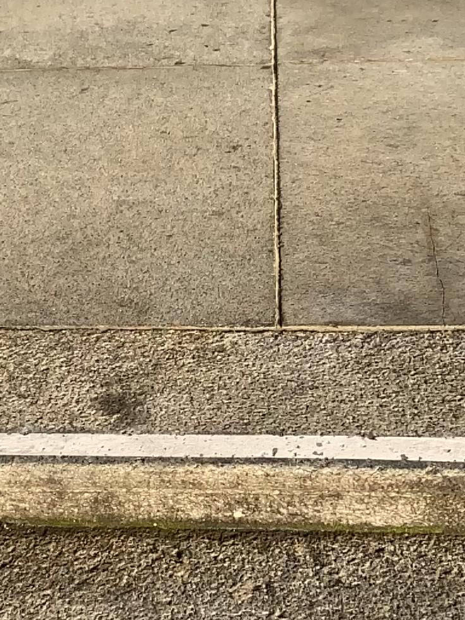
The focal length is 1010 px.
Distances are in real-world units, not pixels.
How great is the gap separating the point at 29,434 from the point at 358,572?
1.52ft

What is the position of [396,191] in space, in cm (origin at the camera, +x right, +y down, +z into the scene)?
(31, -23, 198)

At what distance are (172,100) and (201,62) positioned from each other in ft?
1.06

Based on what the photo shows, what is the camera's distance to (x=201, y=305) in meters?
1.62

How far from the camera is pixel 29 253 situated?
1.78 m

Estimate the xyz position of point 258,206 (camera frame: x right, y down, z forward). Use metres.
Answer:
(0.05, -0.19, 1.93)

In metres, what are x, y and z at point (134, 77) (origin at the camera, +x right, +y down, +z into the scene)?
(-0.26, -0.60, 2.67)

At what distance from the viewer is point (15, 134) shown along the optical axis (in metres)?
2.32

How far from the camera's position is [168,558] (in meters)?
1.31

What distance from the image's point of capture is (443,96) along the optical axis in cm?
249

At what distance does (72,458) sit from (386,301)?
599mm

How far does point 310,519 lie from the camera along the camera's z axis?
1342 mm

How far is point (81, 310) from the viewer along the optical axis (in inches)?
63.6

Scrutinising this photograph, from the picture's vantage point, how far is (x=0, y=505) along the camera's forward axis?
52.7 inches

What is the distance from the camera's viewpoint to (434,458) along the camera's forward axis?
1277 millimetres
